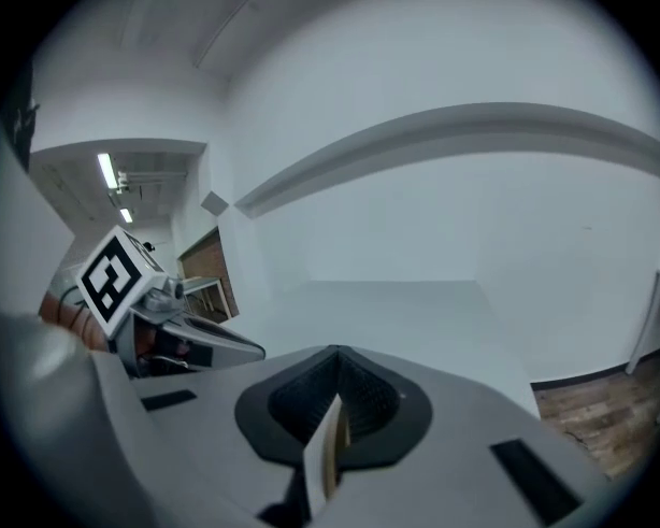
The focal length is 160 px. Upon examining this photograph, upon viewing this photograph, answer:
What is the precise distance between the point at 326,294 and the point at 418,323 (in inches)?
20.17

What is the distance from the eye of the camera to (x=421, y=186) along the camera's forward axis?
65.6cm

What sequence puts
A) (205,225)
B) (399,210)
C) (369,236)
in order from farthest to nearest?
(205,225) > (369,236) > (399,210)

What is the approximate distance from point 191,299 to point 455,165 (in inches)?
246.15

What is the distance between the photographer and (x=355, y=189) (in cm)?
84.5

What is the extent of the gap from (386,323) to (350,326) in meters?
0.118

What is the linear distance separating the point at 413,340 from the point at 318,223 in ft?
2.822

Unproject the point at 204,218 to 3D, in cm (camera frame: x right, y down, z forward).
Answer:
(-183.0, -66.5, 201.6)

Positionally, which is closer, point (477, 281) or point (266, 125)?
point (477, 281)

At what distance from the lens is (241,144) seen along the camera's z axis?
1.111 metres

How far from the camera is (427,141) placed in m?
0.581

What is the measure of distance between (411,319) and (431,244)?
42.2 cm

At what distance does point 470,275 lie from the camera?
61.7 cm

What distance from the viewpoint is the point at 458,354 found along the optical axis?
0.277 metres

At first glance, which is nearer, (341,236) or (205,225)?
(341,236)

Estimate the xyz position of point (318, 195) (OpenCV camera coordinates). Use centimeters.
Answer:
(-7.3, -43.6, 98.4)

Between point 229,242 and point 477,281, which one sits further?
point 229,242

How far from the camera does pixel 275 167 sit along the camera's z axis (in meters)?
0.939

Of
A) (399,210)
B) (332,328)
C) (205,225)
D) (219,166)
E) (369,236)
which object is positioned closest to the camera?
(332,328)

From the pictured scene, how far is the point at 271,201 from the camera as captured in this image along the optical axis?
1249mm

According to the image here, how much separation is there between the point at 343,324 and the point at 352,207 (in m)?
0.637

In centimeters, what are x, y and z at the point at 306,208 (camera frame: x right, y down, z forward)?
(-15.7, -37.7, 106.2)

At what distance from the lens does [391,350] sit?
1.193 ft
